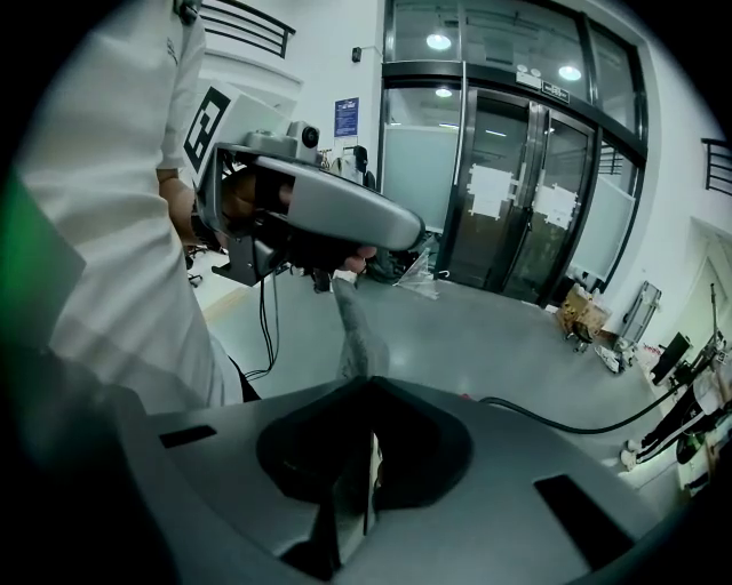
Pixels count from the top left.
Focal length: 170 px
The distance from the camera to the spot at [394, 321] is 1.65 m.
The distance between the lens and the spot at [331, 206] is 0.10 m.
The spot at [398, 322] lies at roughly 1.65 m from the camera.
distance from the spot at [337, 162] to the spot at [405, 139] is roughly 0.96 m
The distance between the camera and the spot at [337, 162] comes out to 1.39 m.
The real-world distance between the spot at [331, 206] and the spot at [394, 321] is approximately 1.61 m.
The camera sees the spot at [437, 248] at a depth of 2.23 m.
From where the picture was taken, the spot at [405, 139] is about 1.63 m away.
